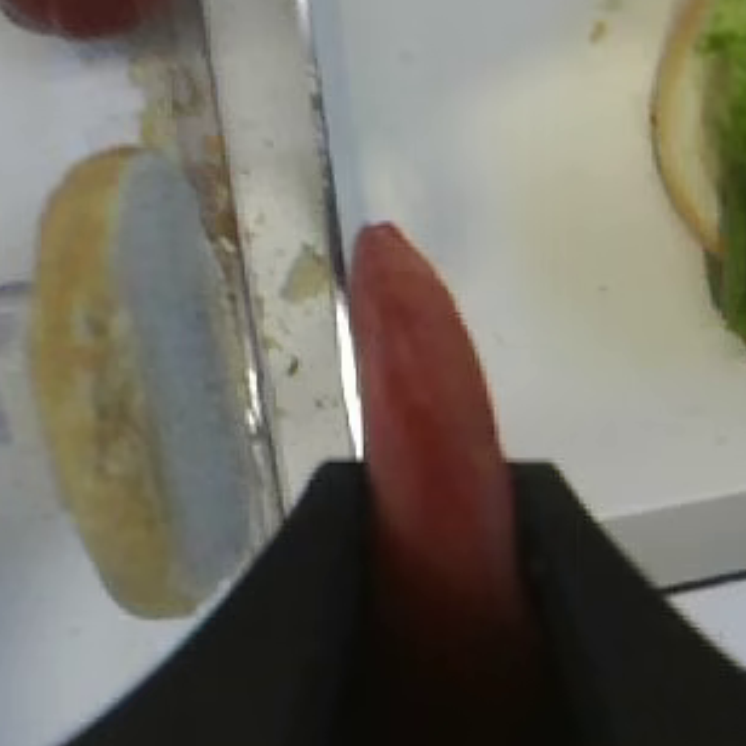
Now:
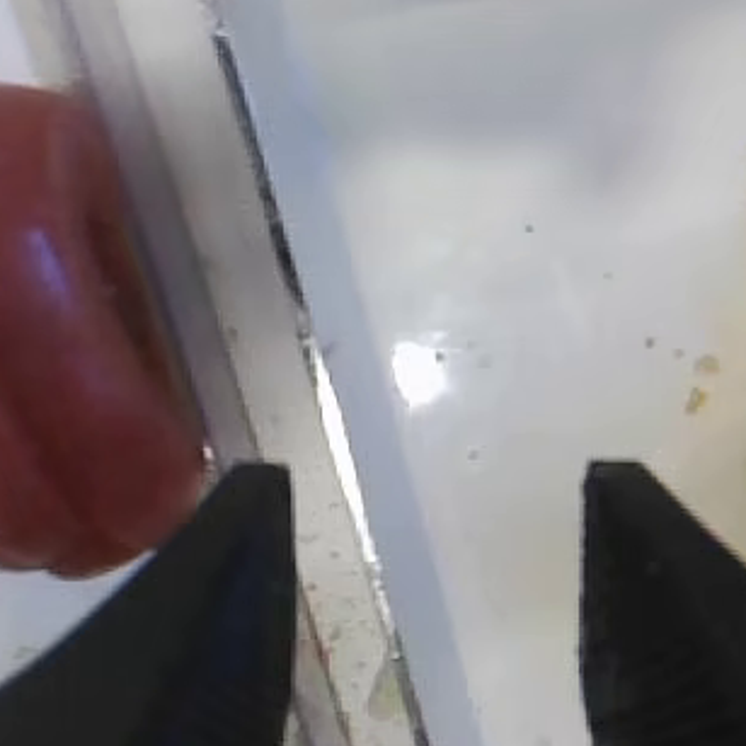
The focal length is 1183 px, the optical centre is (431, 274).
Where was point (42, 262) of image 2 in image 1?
out of view
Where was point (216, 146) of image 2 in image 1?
out of view
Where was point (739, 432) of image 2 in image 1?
[633, 67]
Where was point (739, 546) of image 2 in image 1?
[624, 176]
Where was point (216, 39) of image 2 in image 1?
out of view
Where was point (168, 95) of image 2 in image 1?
out of view
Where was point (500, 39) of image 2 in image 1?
out of view
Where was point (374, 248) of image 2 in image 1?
out of view
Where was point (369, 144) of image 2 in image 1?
out of view
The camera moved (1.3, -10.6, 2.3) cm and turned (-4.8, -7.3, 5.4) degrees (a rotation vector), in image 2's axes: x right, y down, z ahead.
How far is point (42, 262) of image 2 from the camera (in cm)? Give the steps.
Match in image 1: out of view, so can't triangulate
Depth by eye ≈ 16.2 cm
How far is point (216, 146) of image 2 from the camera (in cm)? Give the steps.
Match in image 1: out of view, so can't triangulate
Depth by eye ≈ 21.5 cm
